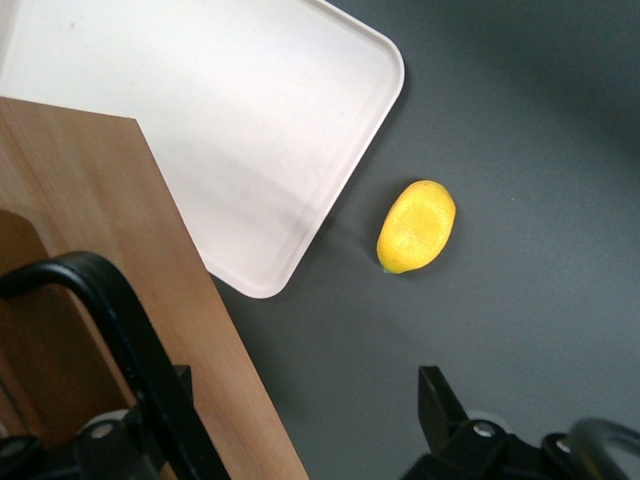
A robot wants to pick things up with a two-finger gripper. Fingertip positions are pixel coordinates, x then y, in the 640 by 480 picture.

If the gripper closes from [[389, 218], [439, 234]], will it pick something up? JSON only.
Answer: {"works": false, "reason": "too_narrow"}

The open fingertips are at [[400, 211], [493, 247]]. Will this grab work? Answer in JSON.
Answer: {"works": false, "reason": "finger_hits_object"}

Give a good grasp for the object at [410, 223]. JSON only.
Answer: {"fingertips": [[374, 211], [454, 241]]}

